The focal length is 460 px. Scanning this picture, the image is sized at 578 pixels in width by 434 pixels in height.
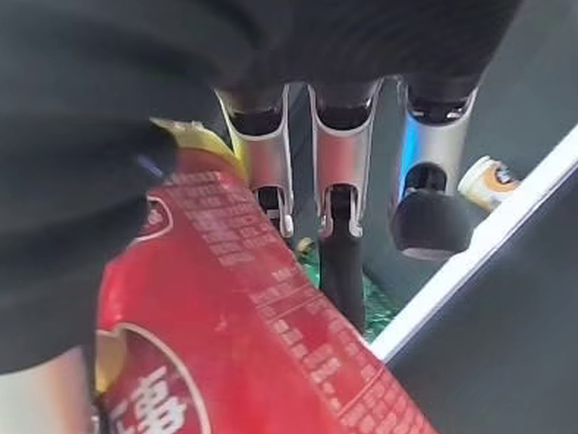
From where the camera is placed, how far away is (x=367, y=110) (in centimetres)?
12.1

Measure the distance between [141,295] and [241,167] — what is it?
0.159ft

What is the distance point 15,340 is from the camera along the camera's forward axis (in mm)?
66

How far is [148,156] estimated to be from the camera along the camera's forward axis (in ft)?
0.221

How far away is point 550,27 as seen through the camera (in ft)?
1.991

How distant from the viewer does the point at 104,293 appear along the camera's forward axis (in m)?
0.101

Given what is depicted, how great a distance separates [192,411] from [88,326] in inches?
1.18

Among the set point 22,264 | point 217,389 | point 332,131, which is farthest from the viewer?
point 332,131

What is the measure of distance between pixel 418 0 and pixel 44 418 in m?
0.088

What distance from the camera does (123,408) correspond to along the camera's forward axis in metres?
0.096

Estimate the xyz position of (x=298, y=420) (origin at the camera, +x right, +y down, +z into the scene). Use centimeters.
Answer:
(0.2, 4.1, 9.0)

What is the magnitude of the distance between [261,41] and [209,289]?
0.051 m

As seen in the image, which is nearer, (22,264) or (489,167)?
(22,264)

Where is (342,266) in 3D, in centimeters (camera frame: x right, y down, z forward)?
(1.9, 1.7, 16.0)

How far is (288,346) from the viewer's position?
97 mm

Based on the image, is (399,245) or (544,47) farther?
(544,47)

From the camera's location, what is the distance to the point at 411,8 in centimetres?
7.4

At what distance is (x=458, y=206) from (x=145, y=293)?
7.6 centimetres

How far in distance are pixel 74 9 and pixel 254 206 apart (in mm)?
69

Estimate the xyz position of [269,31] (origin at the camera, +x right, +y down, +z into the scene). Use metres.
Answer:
(-0.003, -0.025, 0.069)

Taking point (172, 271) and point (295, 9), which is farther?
point (172, 271)

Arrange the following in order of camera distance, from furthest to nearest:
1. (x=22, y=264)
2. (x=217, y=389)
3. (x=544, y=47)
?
(x=544, y=47)
(x=217, y=389)
(x=22, y=264)

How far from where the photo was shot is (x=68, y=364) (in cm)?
7.4
